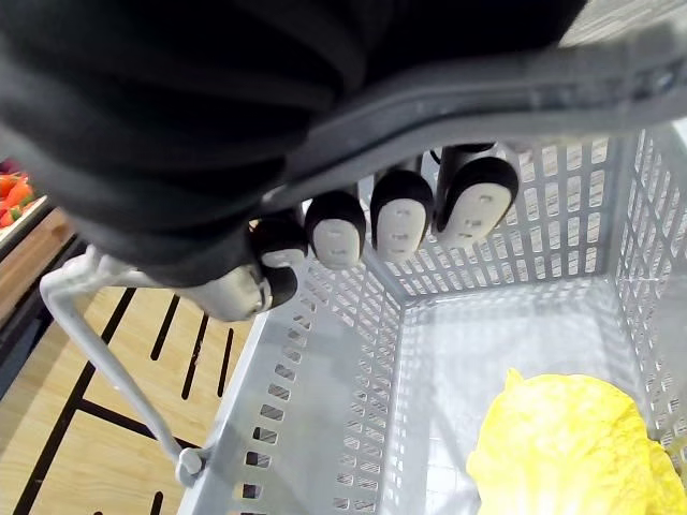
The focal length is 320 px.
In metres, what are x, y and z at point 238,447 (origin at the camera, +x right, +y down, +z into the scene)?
(-0.056, 0.105, 0.190)

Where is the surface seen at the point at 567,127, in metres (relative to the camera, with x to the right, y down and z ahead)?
(0.043, -0.027, 0.060)

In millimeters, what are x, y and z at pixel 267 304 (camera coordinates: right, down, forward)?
(-21, 11, 104)

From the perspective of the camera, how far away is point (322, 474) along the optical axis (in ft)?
0.803

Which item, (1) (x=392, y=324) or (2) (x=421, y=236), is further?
(1) (x=392, y=324)

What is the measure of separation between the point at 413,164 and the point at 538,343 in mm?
294

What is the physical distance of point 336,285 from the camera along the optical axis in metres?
0.304

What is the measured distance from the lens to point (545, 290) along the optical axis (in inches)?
12.79

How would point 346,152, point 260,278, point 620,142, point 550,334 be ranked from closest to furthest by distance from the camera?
point 346,152
point 260,278
point 620,142
point 550,334

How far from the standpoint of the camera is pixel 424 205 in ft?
0.288

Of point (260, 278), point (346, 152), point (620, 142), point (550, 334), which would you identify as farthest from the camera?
point (550, 334)

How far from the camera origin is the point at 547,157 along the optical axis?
0.227 meters

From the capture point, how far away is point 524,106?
0.190 ft

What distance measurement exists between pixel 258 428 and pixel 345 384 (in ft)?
0.337

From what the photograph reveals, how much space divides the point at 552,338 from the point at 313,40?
339 mm

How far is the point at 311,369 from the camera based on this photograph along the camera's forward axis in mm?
259

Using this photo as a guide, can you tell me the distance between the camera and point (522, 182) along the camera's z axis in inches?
9.74

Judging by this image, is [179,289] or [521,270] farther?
[521,270]

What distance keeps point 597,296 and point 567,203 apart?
0.107 meters

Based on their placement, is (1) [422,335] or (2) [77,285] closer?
(2) [77,285]

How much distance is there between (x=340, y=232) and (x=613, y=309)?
1.029ft

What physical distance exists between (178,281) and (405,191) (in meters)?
0.061

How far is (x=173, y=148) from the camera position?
0.161 ft
